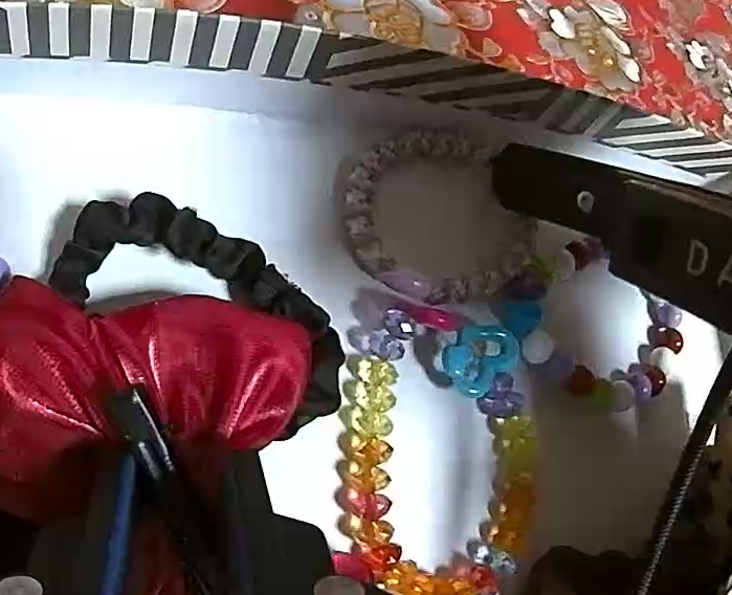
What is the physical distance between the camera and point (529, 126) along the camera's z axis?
197mm

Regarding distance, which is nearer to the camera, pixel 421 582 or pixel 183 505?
pixel 183 505

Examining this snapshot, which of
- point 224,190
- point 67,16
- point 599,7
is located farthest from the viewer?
point 599,7

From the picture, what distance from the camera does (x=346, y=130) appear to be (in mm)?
186

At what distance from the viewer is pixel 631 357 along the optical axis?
8.10 inches

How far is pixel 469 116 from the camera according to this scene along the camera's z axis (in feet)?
0.626

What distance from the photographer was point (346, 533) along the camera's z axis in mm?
149

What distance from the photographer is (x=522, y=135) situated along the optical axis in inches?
7.96

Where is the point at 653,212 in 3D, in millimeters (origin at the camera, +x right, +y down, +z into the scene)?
(54, -15, 110)

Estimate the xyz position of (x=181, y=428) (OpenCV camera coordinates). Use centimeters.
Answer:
(-3.6, 2.6, 12.2)

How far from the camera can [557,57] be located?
0.822 feet

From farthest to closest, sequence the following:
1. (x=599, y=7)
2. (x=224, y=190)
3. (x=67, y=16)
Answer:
(x=599, y=7), (x=224, y=190), (x=67, y=16)

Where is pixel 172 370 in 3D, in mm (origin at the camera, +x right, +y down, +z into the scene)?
(-38, 15, 124)

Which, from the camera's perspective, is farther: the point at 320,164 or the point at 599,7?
the point at 599,7

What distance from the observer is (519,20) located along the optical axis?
0.819 feet

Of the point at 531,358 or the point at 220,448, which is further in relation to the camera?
the point at 531,358

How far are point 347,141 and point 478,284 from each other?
56 millimetres

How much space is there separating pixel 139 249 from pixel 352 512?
0.083 meters

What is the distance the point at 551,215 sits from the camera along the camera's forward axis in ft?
0.574

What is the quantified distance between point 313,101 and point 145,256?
2.56 inches

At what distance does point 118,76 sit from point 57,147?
25 millimetres

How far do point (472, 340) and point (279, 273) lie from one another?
0.055 metres

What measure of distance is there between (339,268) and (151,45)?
0.248ft
